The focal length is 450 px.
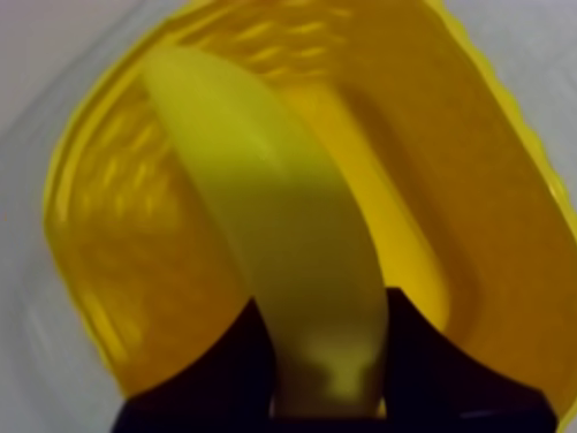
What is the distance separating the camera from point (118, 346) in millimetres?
180

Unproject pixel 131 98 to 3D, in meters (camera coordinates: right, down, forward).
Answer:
(-0.070, -0.052, 0.185)

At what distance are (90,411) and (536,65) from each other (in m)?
0.403

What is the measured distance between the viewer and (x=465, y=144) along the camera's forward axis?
18.2 centimetres

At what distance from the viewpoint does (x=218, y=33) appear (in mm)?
189

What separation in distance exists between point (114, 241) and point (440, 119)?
16.4cm

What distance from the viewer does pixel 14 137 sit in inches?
12.58

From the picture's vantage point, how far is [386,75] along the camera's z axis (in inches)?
8.20

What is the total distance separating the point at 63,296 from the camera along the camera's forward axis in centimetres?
29.8

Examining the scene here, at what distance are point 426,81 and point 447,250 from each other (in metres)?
0.112

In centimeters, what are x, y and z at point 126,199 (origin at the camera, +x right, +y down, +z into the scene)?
(-8.2, -0.8, 21.5)

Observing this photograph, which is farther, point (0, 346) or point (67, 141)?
point (0, 346)

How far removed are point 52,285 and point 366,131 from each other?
9.93 inches

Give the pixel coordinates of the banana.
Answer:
(266, 230)

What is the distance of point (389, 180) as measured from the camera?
259 millimetres

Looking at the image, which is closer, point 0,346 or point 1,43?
point 1,43

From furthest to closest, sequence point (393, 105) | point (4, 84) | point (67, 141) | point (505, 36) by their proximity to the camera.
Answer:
point (4, 84), point (505, 36), point (393, 105), point (67, 141)

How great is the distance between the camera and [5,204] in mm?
317
